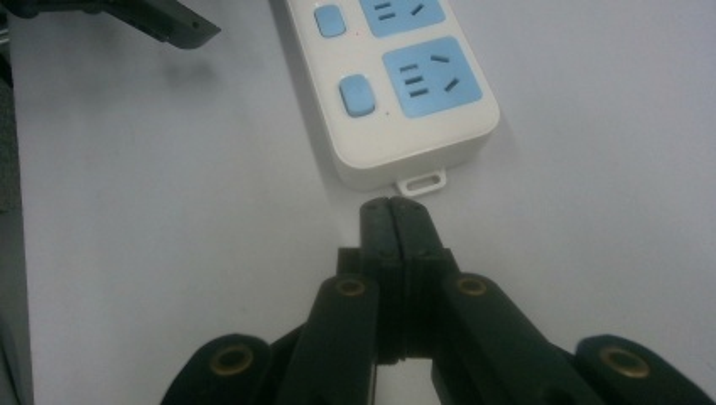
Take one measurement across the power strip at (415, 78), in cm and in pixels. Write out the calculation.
True span ~ 7.1 cm
Opposite edges: (319, 108), (474, 61)
Span in the image = sqrt((474 - 319)**2 + (108 - 61)**2) = 162 px
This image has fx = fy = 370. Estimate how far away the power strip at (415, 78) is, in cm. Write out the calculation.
Distance from the camera = focal length * true span / span in the image = 370 * 7.1 / 162 = 16.2 cm
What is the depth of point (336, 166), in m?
0.159
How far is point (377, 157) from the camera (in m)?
0.147
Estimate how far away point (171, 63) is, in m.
0.196
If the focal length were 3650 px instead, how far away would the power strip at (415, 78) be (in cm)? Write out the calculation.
Distance from the camera = focal length * true span / span in the image = 3650 * 7.1 / 162 = 160.0 cm
